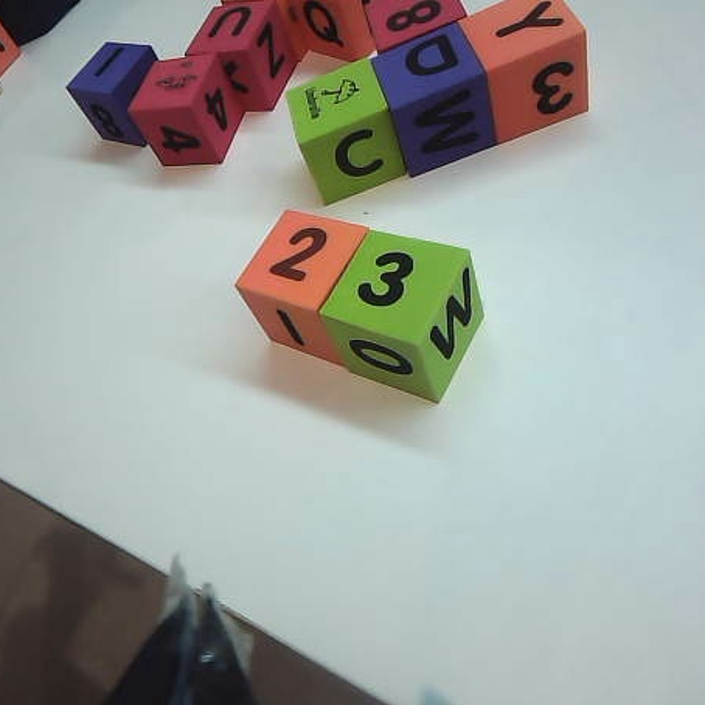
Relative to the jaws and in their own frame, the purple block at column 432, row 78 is 4 inches to the right, 0 inches up and 13 inches forward.
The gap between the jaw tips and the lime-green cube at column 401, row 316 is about 8 inches.
